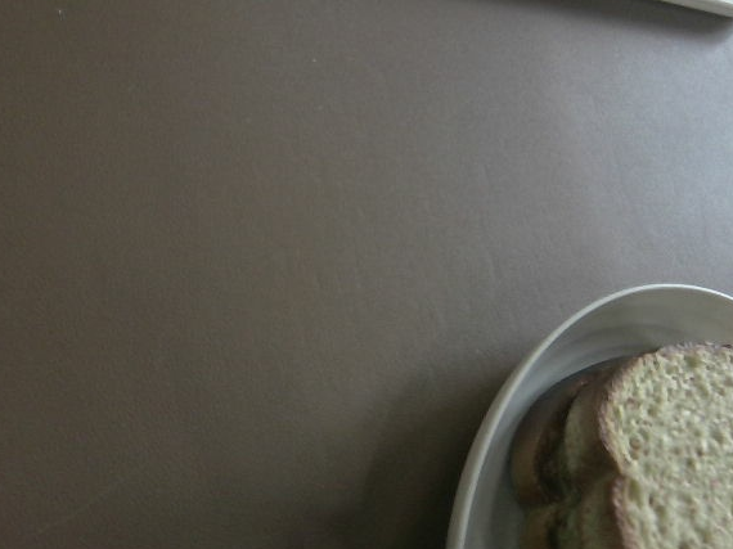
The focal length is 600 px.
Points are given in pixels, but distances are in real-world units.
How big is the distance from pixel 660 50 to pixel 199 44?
0.715ft

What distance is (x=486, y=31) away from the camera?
242mm

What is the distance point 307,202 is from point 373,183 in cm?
2.5

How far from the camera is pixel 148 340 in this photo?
16.4 centimetres

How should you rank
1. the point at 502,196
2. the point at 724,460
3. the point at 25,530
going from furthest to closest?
1. the point at 502,196
2. the point at 724,460
3. the point at 25,530

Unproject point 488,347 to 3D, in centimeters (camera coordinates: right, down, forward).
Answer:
(4.2, 2.5, 20.5)

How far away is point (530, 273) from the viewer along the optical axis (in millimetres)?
220

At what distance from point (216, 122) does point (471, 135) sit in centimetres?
9.5

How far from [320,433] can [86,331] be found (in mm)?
70

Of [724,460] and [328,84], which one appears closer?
[724,460]

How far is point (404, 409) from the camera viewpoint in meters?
0.19

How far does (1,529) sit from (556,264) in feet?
0.62

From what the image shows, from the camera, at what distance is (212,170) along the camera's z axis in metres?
0.18

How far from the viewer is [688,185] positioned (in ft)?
0.88

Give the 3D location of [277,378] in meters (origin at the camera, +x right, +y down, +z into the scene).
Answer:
(-0.026, 0.030, 0.175)

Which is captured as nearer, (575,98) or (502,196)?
(502,196)

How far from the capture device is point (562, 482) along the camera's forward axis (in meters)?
0.17

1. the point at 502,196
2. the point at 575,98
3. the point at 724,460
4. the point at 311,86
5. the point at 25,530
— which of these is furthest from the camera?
the point at 575,98

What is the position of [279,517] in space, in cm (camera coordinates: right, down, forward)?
(-2.4, 6.7, 16.5)

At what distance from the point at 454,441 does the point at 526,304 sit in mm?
58

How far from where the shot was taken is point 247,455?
0.17 meters

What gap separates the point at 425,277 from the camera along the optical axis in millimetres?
202
